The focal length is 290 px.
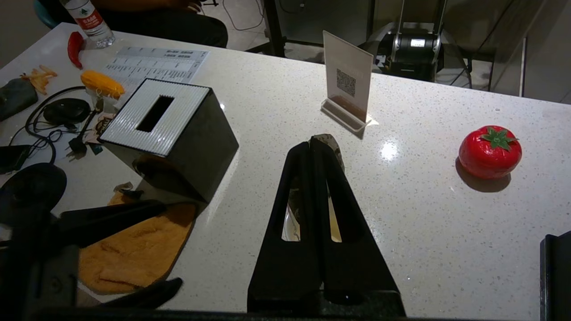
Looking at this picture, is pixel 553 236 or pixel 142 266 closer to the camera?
pixel 553 236

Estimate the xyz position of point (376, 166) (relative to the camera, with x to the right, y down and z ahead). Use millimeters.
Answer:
(154, 4, 492)

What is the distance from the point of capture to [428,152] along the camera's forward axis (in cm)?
48.9

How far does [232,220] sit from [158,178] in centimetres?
14.5

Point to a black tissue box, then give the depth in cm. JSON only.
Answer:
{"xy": [173, 129], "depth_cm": 40.7}

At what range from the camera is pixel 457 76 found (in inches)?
49.11

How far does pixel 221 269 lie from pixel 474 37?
1816 mm

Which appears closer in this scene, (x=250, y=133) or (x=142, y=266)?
(x=142, y=266)

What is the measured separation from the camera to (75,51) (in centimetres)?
83.9

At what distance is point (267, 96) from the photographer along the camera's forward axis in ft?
2.048

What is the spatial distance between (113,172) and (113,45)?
48.8 cm

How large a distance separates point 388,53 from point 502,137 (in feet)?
3.961

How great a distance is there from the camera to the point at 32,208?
543mm

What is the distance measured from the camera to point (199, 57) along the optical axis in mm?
756

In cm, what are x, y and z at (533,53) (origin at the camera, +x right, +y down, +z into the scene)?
(88.4, -39.7, 101.5)

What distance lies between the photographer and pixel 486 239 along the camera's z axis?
15.80 inches

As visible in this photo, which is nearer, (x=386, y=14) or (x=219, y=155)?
(x=219, y=155)

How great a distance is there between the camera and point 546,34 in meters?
0.968
